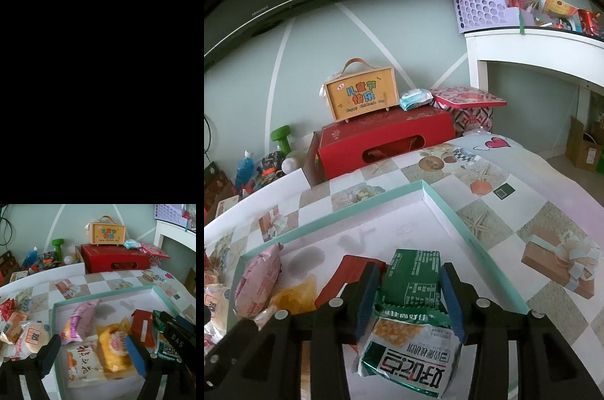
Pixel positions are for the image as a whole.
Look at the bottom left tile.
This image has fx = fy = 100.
What is the distance between the camera and the tray at pixel (140, 290)? No need to be exact. Approximately 0.27 metres.
From the camera's viewpoint, is point (170, 286) closer in than the yellow pack at pixel (113, 347)? No.
i need the depth for point (153, 356)
No need to be exact. Approximately 0.07 metres.
Point (170, 353) or point (62, 389), farther from camera? Point (170, 353).
Determine whether point (120, 252) is located at a distance greater than 1 metre from the camera. No.
